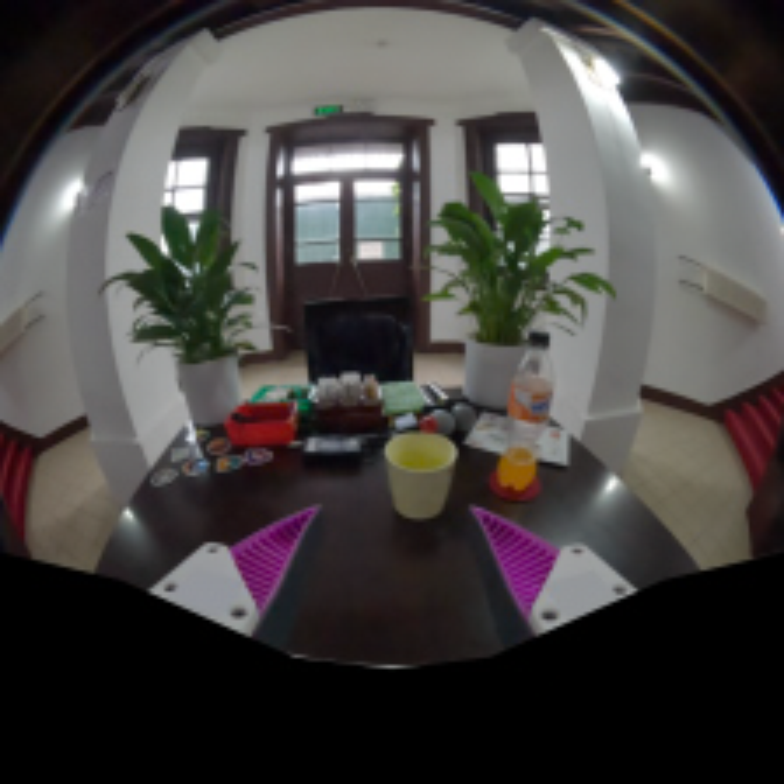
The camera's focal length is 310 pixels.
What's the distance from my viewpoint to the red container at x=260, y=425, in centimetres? 47.1cm
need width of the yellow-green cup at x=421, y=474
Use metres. 0.066m
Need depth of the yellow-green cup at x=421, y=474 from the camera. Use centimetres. 29.6cm
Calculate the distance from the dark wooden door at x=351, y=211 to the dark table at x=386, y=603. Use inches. 146.7in
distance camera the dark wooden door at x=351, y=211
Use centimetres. 312.8cm
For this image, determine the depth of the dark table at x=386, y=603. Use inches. 8.9in
